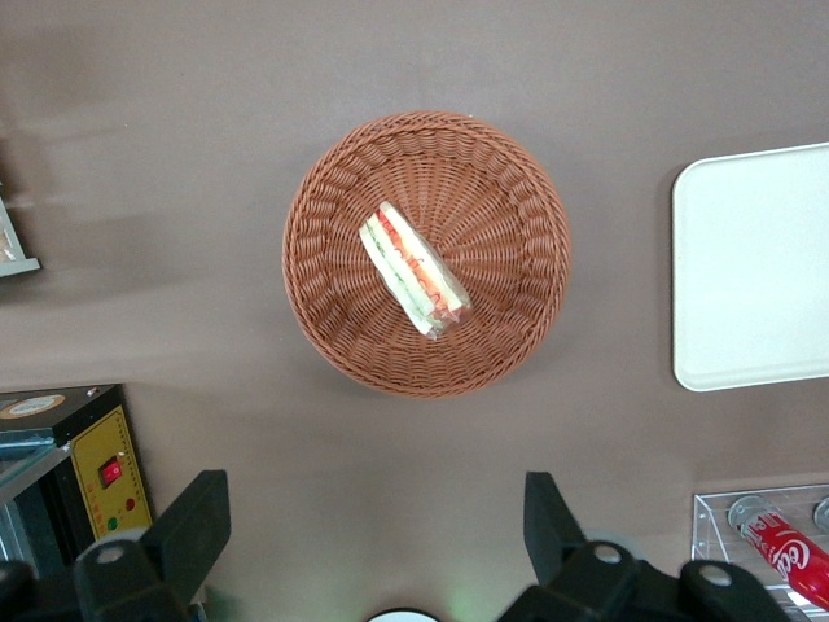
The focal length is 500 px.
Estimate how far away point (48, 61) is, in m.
0.519
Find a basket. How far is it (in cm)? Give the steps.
Pixel: (525, 305)
Edges: (282, 247), (569, 261)
Apparent size = sqrt((569 - 282)^2 + (261 - 247)^2) = 287 px
True size ≈ 29.1 cm
Depth = focal length * true size / apparent size = 500 * 29.1 / 287 = 50.7 cm
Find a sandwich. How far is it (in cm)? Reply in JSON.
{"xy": [415, 268], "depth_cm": 47.1}
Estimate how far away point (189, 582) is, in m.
0.123
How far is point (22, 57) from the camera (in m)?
0.518
